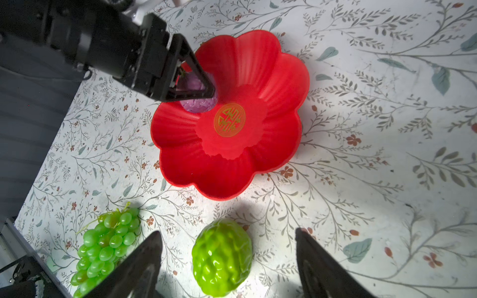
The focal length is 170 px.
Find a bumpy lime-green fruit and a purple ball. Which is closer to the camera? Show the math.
Bumpy lime-green fruit: pixel (222, 246), depth ≈ 17.9 cm
Purple ball: pixel (189, 82), depth ≈ 22.8 cm
Comparison: 17.9 < 22.8
Answer: bumpy lime-green fruit
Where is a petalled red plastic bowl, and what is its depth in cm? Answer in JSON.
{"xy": [237, 141], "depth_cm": 27.4}
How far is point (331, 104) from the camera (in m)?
0.236
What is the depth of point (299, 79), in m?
0.216
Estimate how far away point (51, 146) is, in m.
0.519
